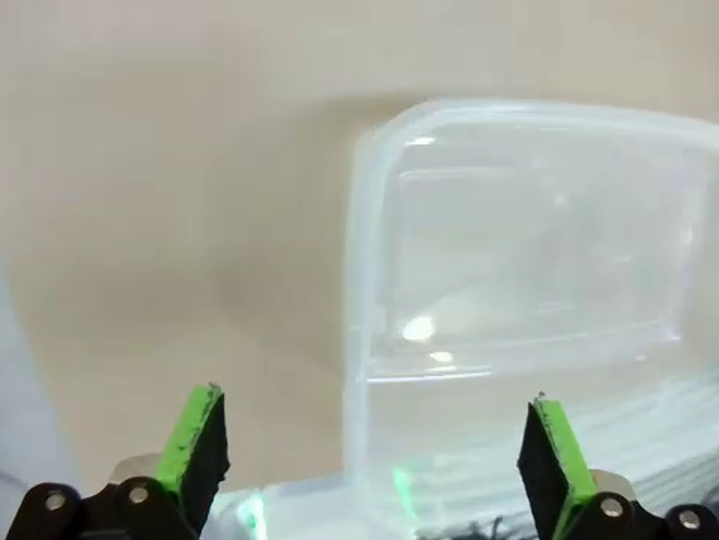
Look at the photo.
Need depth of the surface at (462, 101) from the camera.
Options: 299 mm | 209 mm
299 mm
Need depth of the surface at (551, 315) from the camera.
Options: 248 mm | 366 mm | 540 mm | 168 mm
366 mm
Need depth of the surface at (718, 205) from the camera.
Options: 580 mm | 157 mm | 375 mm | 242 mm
375 mm
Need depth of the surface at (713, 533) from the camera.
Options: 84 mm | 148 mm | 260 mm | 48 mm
84 mm
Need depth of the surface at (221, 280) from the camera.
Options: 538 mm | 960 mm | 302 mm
302 mm
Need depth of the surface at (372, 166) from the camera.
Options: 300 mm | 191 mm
300 mm
